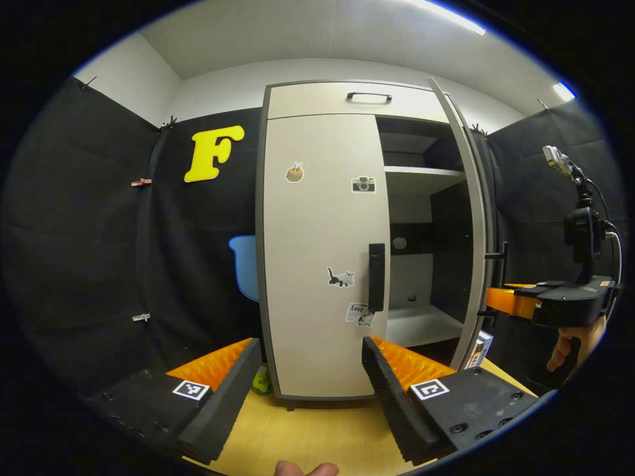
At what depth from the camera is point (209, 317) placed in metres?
0.82

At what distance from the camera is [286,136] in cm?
42.3

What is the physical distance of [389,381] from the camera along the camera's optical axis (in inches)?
3.12

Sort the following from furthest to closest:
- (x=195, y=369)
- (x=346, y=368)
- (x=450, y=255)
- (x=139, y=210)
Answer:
(x=139, y=210) > (x=450, y=255) > (x=346, y=368) > (x=195, y=369)

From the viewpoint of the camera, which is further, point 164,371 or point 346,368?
point 164,371

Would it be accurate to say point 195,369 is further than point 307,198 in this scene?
No

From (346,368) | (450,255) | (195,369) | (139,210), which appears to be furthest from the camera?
(139,210)

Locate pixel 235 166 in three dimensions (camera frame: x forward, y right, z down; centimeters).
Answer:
(83.3, -35.9, -36.1)

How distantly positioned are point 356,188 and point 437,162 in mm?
400

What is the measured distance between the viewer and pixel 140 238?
715 millimetres

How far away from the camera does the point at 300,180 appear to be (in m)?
0.42

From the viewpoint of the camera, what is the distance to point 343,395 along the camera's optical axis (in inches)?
16.30

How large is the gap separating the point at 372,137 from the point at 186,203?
816 mm

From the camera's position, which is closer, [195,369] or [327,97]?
[195,369]

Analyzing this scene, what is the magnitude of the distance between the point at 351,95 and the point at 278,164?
28.8 centimetres

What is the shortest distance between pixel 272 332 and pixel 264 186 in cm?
36.3

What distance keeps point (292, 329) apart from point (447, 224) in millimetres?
566

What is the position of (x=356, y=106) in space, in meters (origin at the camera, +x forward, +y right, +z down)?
(0.419, 0.100, -0.367)

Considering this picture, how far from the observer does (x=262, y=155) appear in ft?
1.39

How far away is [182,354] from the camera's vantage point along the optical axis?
30.75 inches

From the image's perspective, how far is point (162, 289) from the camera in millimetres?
772

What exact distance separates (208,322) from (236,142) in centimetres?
95.8

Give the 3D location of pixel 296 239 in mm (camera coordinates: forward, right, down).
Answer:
(418, -41, 4)
